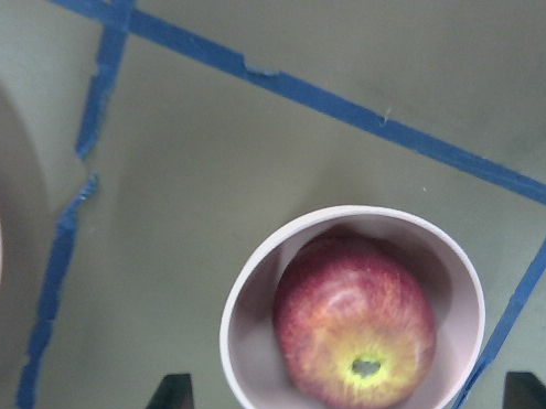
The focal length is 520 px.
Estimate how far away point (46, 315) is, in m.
0.259
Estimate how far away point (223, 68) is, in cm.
23.3
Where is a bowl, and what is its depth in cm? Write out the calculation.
Location: (261, 386)
Opposite edges: (221, 326), (483, 326)
Apparent span = 483 − 221 = 262 px
True span ≈ 11.8 cm
Distance = focal length × true span ÷ apparent span = 520 × 11.8 ÷ 262 = 23.4 cm
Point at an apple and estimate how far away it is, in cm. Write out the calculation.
Location: (352, 314)
Opposite edges: (279, 344), (426, 298)
Apparent span = √((426 − 279)² + (344 − 298)²) = 154 px
True span ≈ 6.6 cm
Distance = focal length × true span ÷ apparent span = 520 × 6.6 ÷ 154 = 22.3 cm
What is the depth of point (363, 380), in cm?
22.0
